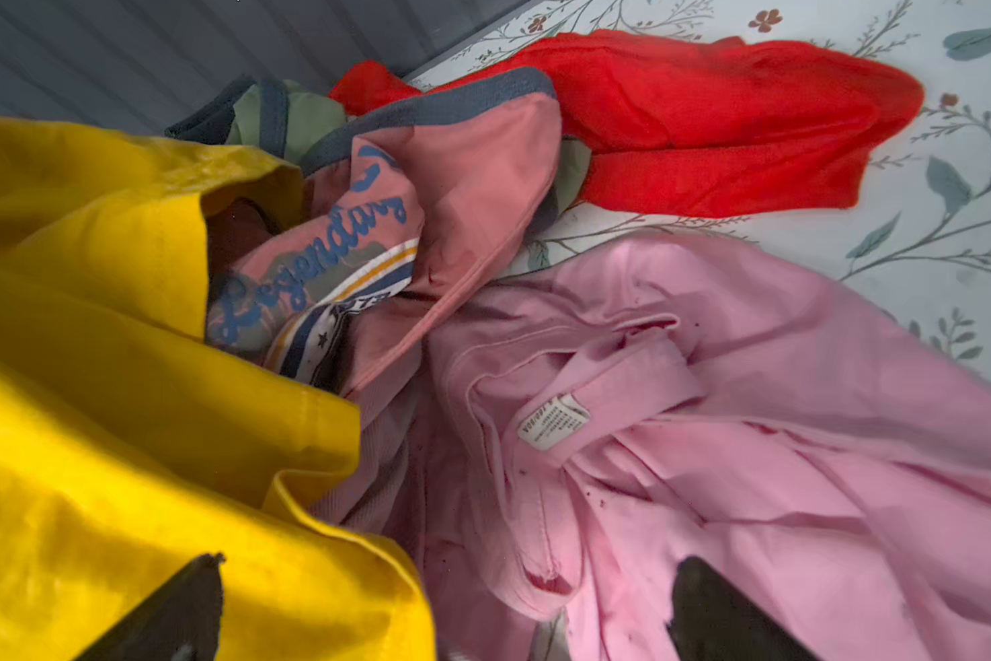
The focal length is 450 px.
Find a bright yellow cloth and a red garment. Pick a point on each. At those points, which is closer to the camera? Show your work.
Bright yellow cloth: pixel (25, 460), depth ≈ 13.6 cm
Red garment: pixel (725, 128), depth ≈ 23.3 cm
Compare the depths: 13.6 < 23.3
Closer to the camera: bright yellow cloth
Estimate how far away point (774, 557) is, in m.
0.16
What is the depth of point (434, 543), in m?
0.24
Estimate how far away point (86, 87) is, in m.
0.51
